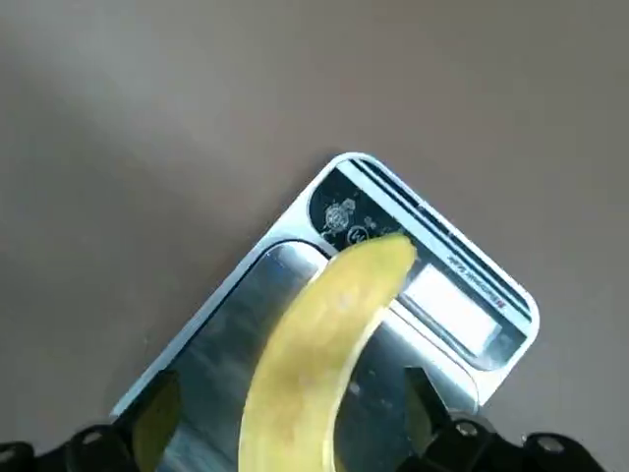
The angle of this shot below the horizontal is 85 degrees.
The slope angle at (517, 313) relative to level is 2 degrees.
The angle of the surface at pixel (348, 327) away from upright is 81 degrees.
